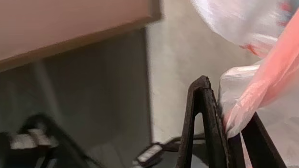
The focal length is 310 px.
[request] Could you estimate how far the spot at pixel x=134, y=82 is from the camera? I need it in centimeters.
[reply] The spot at pixel x=134, y=82 sits about 114 centimeters away.
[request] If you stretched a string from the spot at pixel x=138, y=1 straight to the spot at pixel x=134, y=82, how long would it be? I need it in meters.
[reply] Close to 0.40 meters.
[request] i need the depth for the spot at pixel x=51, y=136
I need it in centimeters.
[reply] Roughly 59 centimeters.
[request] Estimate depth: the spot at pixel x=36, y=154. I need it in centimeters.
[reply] About 57 centimeters from the camera.
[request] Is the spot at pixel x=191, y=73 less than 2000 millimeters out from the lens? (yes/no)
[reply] yes
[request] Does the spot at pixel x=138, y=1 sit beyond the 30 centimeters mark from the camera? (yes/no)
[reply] yes
